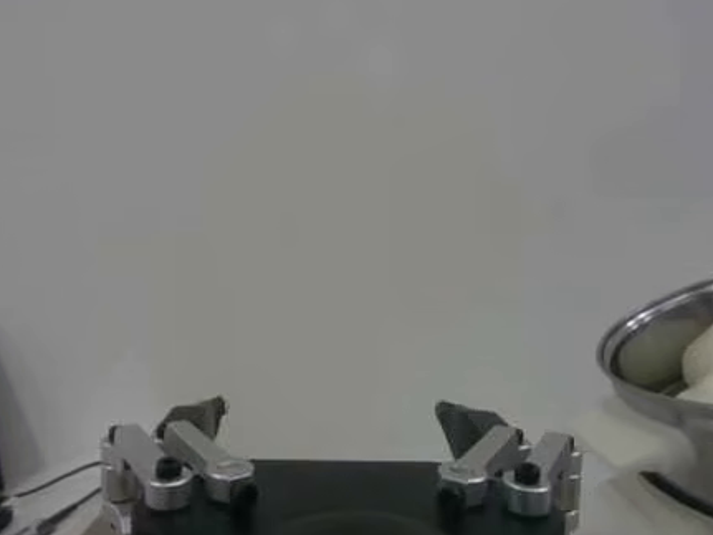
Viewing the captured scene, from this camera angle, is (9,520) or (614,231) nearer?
(9,520)

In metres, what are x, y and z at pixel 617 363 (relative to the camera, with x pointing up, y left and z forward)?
(-0.077, -0.210, 0.454)

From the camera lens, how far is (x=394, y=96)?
702 millimetres

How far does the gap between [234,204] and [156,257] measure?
5.37 inches

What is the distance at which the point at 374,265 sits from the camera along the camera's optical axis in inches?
28.45

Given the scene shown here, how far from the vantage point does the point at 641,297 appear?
0.70 meters

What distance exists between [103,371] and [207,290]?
0.20 metres

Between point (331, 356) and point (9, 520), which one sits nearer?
point (9, 520)

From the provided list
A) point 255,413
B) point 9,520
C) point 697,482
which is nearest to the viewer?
point 697,482

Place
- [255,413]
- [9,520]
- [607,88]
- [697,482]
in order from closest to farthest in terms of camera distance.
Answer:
1. [697,482]
2. [9,520]
3. [607,88]
4. [255,413]

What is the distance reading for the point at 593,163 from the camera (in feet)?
2.25

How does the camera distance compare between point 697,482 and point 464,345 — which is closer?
point 697,482

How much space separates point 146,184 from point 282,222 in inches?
7.90

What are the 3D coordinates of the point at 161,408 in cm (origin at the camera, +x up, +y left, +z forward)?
(-20.3, 28.2, 76.2)

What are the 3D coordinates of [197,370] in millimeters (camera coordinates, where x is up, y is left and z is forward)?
(-145, 226, 754)

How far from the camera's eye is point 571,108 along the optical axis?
0.68 metres

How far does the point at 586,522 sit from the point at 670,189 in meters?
0.39

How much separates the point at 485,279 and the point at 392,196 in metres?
0.16

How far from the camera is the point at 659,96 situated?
66.3cm

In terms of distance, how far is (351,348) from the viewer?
734 mm

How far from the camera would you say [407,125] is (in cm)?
70.3

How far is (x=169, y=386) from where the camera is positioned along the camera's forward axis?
759 millimetres

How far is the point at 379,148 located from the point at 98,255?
42.4cm
